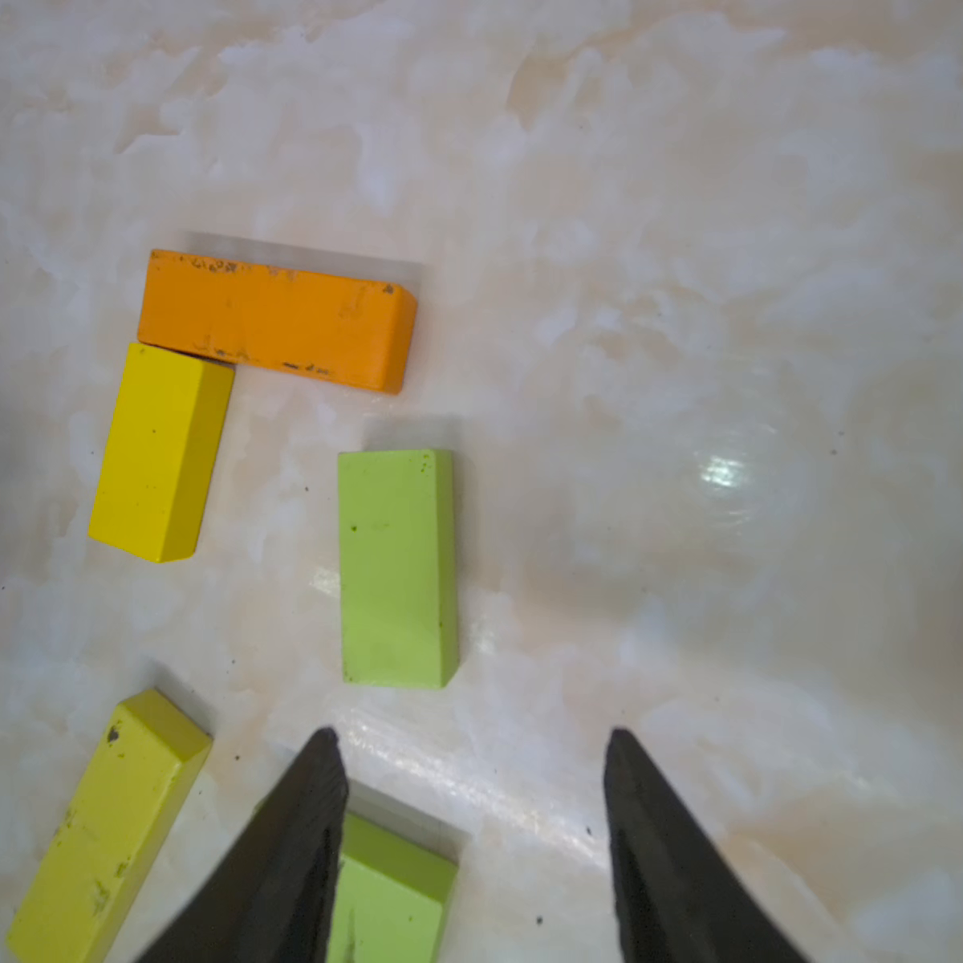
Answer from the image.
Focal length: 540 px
gripper tip distance to the long orange block located at (279, 321) (cm): 12.4
the short lime green block located at (397, 568) distance (gripper tips) (cm): 6.0
gripper advance to level with the short yellow block located at (161, 453) (cm): 8.5
Hand cam up/down from the gripper's centerline for the short yellow block located at (161, 453): up
